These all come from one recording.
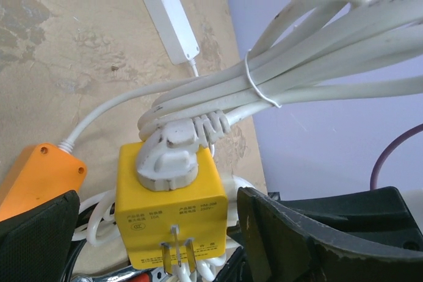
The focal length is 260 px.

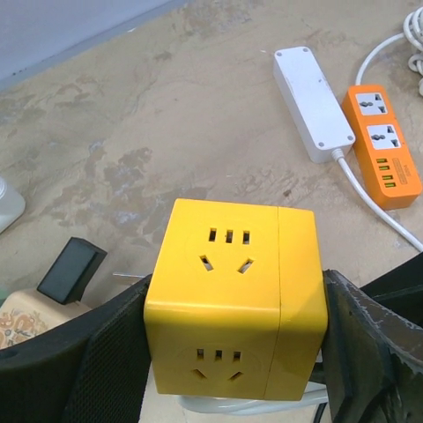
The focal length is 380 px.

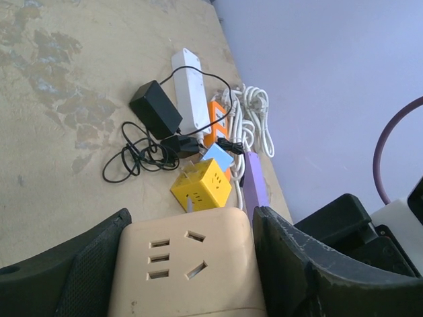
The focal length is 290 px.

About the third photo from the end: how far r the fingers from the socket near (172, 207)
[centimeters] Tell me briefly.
1.8 centimetres from the fingertips.

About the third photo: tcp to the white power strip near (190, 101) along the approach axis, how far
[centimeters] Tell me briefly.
Something like 31.9 centimetres.

